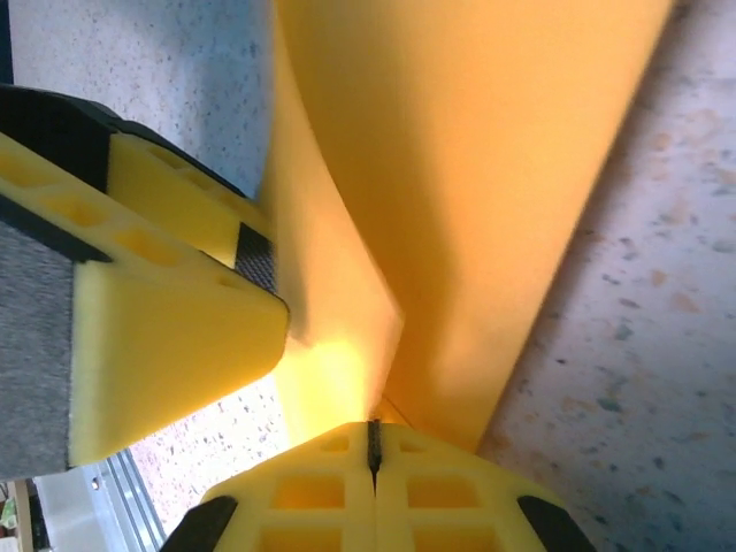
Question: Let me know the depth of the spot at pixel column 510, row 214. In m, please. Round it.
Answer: I'd estimate 0.08 metres.

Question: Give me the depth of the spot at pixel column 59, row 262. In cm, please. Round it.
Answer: Looks like 6 centimetres.

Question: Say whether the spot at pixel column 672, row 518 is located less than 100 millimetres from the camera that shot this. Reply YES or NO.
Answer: YES

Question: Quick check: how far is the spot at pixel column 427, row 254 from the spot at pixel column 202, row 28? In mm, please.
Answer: Best guess: 125 millimetres.

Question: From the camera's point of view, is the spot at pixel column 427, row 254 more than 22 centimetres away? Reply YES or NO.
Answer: NO

